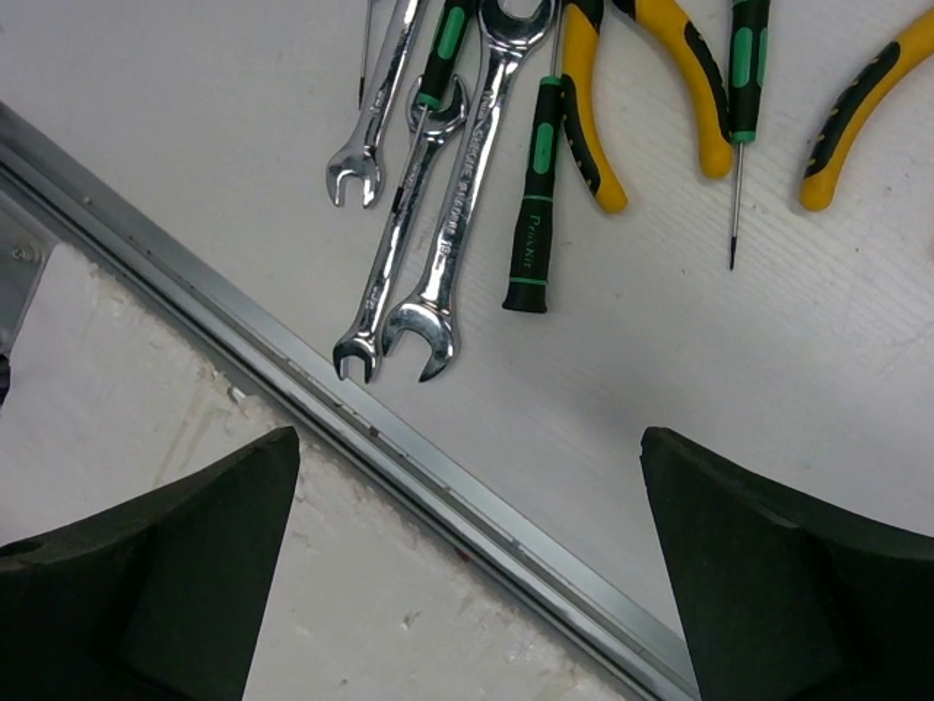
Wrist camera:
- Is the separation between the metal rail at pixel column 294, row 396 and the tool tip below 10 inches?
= yes
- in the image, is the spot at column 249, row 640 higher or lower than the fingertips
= lower
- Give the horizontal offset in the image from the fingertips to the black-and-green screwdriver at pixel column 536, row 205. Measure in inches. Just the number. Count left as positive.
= -1.1
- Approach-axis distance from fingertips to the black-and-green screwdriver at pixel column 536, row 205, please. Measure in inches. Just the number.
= 4.9
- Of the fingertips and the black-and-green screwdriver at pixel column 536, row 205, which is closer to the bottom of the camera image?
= the fingertips
